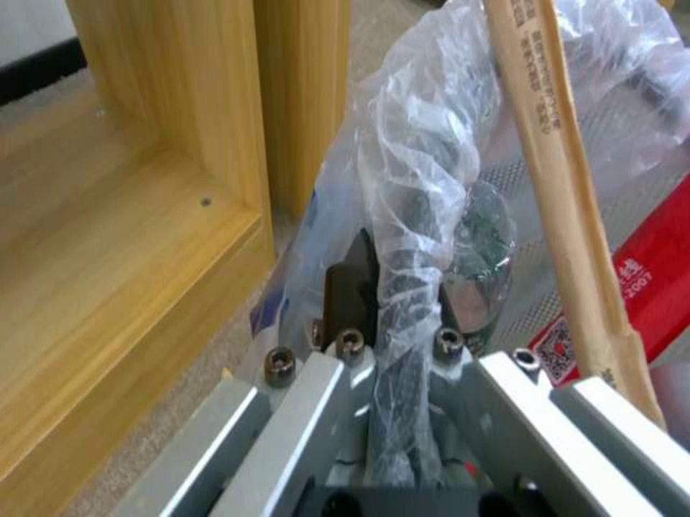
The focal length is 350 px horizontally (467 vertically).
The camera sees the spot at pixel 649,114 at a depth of 14.2 centimetres.
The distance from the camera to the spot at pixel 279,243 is 55.4 centimetres.
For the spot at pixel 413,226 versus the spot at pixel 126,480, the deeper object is the spot at pixel 126,480.
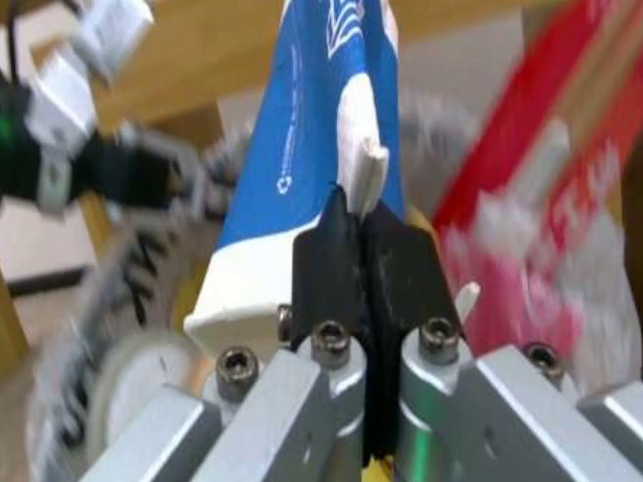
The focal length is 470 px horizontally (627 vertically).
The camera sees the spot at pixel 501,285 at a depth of 15.2 centimetres.
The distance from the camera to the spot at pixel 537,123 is 14.4 centimetres.
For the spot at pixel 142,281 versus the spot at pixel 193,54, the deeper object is the spot at pixel 193,54.
